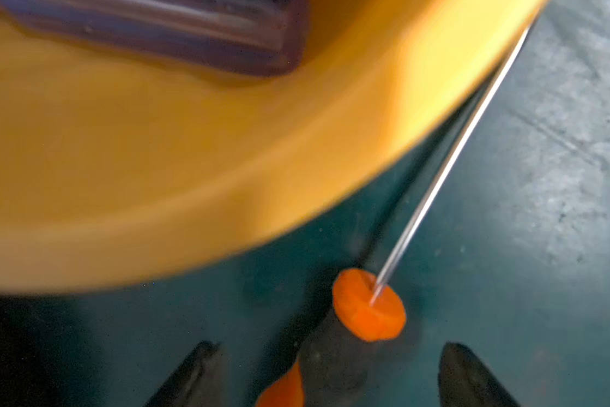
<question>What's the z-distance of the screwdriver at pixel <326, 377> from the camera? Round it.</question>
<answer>9 cm.</answer>
